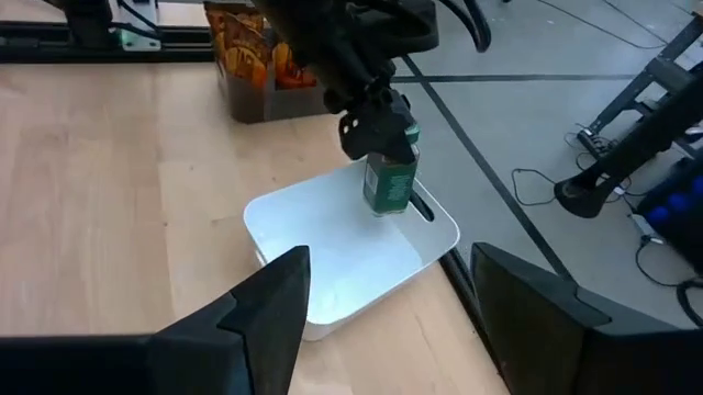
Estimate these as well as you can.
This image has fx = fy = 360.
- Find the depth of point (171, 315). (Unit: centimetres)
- 33.7 cm.
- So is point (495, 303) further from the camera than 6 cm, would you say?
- Yes.
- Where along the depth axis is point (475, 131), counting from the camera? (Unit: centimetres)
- 206.7 cm.
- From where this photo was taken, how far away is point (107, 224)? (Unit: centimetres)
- 37.6 cm.
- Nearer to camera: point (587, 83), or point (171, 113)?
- Point (171, 113).
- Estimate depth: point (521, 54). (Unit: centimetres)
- 284.3 cm.
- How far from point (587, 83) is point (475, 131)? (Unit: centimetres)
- 143.3 cm.
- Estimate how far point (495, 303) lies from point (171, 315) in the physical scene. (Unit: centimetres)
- 33.6 cm.
